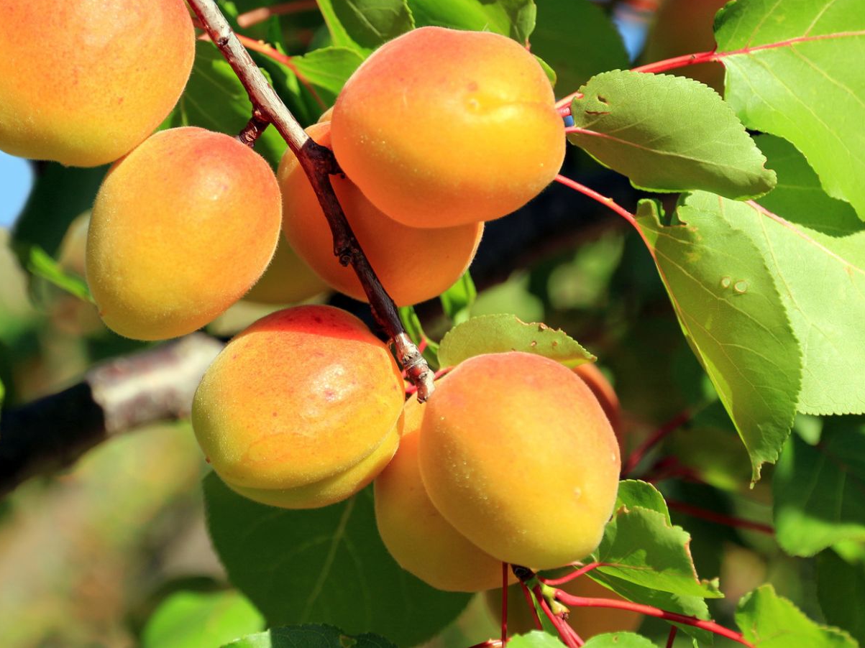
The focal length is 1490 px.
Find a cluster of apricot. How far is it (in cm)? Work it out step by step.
Pixel: (421, 457)
Edge pixels: (201, 383), (612, 503)
Span in pixels = sqrt((612 - 201)**2 + (503 - 383)**2) = 428 px
Actual span ~ 8.2 cm
Depth = focal length * actual span / span in pixels = 1490 * 8.2 / 428 = 28.5 cm
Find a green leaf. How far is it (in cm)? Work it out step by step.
Pixel: (730, 317)
Edge pixels: (682, 203), (781, 447)
Span in pixels = sqrt((781 - 682)**2 + (447 - 203)**2) = 263 px
Actual span ~ 5.5 cm
Depth = focal length * actual span / span in pixels = 1490 * 5.5 / 263 = 31.2 cm
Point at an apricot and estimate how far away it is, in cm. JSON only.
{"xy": [71, 49], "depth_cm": 28.2}
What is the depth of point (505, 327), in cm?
30.5
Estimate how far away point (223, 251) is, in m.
0.288
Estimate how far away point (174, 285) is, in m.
0.286
